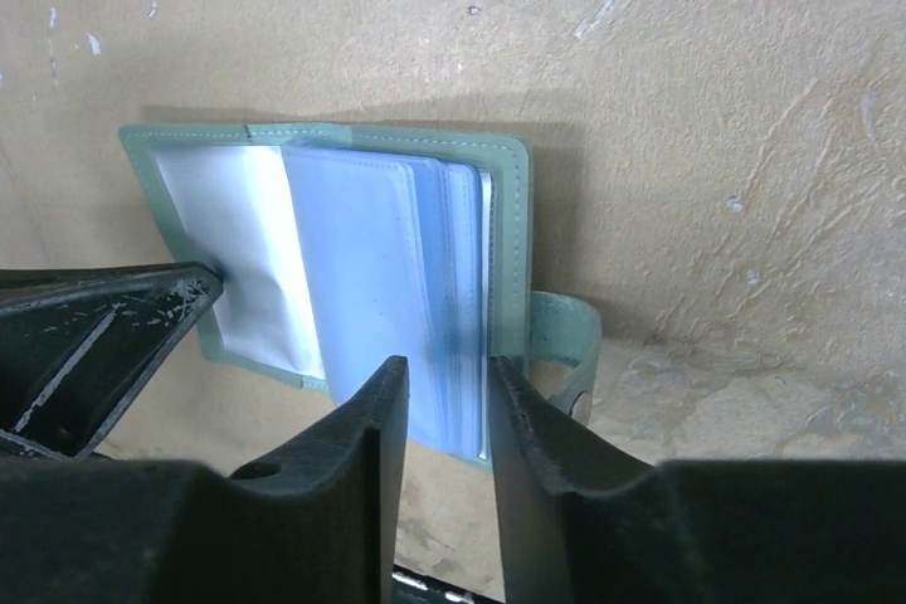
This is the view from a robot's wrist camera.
(1) how far is the grey-green folding card holder at pixel (x=544, y=327) away from the gripper tips
Solution: 2.9 centimeters.
